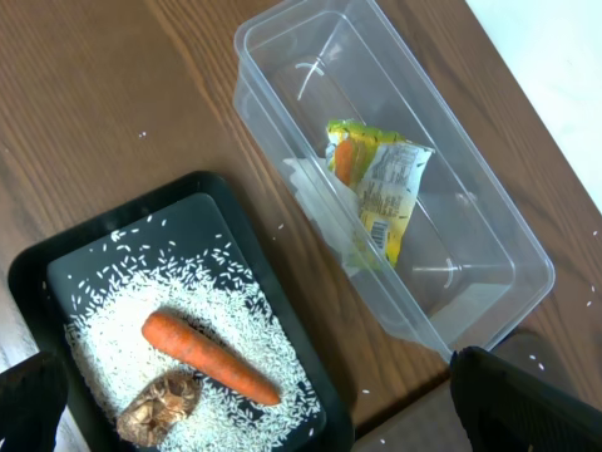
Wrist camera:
Operator: In this image, is the carrot near <169, 333> narrower than 2 inches?
(A) No
(B) Yes
Robot: B
Operator: Longest visible extent of the carrot near <169, 333>?
(A) 10.6 inches
(B) 5.2 inches
(C) 21.6 inches
Robot: B
Operator: Tell me the distance from the viewpoint to the carrot near <169, 333>.
(A) 13.1 inches
(B) 47.0 inches
(C) 89.2 inches
(D) 24.8 inches
Robot: A
